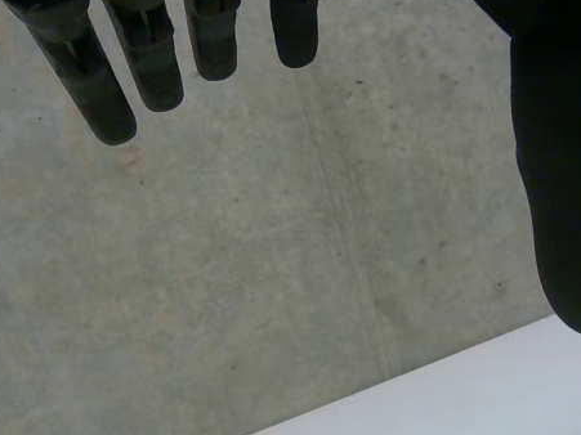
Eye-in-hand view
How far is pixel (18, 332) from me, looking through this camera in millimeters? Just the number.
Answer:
641
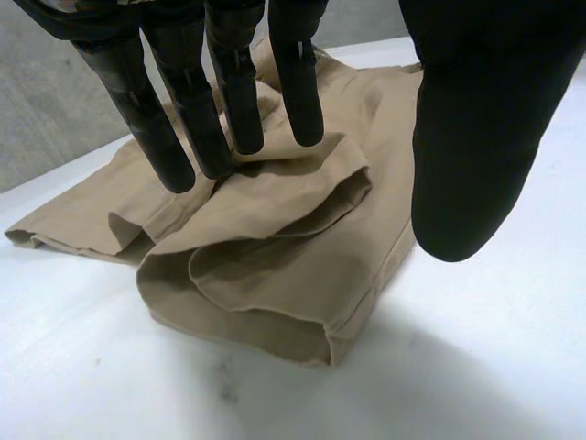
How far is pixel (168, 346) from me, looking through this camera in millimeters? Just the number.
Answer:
192
